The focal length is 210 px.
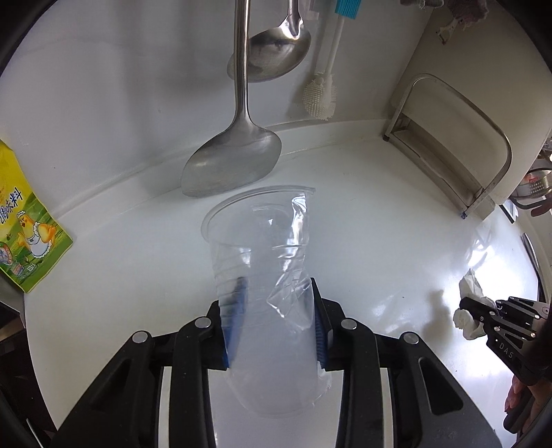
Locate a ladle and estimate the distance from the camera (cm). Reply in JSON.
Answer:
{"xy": [276, 51], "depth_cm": 11.2}

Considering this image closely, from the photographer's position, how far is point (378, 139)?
34.8 cm

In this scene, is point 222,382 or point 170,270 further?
point 170,270

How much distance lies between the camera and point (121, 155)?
15.9 cm

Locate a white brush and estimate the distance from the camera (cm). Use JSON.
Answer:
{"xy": [320, 93], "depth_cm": 21.0}

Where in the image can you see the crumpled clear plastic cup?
[265,276]

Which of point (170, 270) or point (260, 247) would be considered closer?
point (260, 247)

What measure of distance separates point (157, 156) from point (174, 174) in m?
0.03

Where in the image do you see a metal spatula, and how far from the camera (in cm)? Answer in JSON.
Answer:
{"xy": [238, 161], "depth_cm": 16.0}

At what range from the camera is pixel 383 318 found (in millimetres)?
170

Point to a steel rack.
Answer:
(459, 145)

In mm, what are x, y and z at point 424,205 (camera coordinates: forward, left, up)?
(262, -223, 37)

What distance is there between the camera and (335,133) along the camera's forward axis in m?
0.29

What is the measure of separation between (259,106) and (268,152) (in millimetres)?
77

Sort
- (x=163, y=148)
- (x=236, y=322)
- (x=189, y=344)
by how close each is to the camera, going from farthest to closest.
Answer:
(x=163, y=148) → (x=236, y=322) → (x=189, y=344)

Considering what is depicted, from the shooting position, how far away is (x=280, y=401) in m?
0.07

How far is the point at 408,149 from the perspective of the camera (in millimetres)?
315

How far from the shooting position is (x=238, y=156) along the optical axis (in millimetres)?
155

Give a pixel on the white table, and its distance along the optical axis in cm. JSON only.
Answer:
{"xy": [380, 213], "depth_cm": 24.0}

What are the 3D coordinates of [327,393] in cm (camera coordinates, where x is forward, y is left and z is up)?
(13.0, -4.1, -13.2)

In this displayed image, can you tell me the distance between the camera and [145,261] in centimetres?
17.4

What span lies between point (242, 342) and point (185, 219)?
0.16 m

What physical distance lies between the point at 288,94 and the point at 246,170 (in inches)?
4.74
